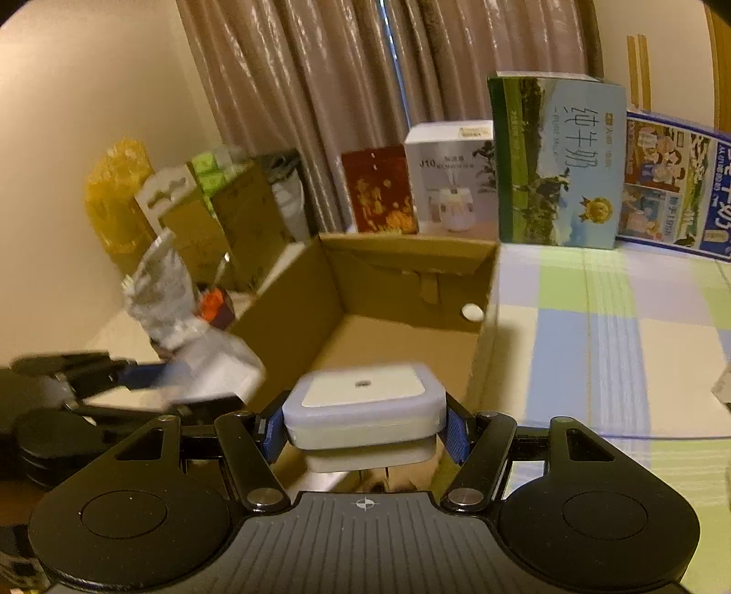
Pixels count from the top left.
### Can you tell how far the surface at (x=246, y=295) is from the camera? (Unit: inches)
44.2 inches

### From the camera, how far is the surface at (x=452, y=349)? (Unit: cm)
39.0 centimeters

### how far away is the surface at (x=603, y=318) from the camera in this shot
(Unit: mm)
364 millimeters

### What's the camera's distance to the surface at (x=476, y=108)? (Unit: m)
1.138 meters

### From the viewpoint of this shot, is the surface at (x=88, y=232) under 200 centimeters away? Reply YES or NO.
YES

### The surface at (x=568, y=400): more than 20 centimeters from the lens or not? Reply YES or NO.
YES

